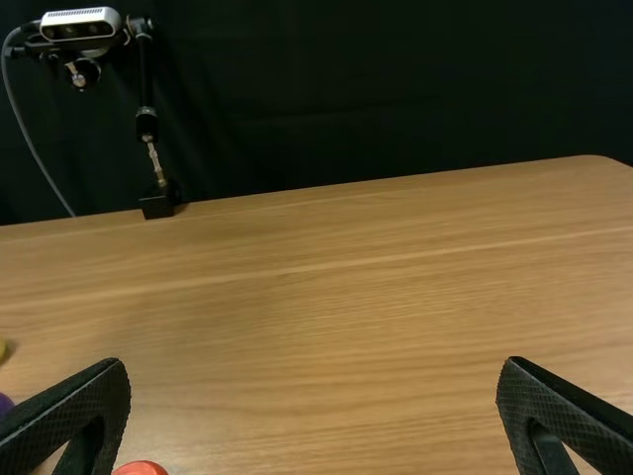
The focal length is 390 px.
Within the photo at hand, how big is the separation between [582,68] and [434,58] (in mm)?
253

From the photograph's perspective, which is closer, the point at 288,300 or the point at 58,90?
the point at 288,300

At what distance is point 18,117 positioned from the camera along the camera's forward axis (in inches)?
24.43

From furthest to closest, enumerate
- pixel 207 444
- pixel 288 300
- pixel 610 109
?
pixel 610 109 → pixel 288 300 → pixel 207 444

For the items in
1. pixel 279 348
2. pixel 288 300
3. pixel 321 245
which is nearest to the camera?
pixel 279 348

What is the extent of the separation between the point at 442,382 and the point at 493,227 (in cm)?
24.5

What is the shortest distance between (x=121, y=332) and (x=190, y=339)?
7.6 cm

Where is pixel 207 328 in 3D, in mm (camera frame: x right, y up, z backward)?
(-96, -83, -357)

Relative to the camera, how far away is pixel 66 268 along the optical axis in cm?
48.5

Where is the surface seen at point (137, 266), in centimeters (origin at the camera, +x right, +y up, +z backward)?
(-21.1, -3.4, -46.9)

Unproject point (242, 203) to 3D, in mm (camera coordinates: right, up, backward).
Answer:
(-105, 56, -597)

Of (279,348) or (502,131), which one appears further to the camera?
(502,131)

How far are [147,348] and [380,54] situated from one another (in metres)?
0.553

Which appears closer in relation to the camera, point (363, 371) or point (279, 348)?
point (363, 371)

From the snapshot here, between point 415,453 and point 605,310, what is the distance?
21.3 cm

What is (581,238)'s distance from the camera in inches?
16.18

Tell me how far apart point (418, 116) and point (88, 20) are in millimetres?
504

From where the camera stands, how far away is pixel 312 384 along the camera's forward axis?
28.8cm

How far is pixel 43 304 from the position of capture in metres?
0.422

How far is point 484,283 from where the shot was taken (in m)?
0.365

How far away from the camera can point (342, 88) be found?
0.649 m

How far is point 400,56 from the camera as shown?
24.62 inches

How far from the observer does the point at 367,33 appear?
0.608 meters
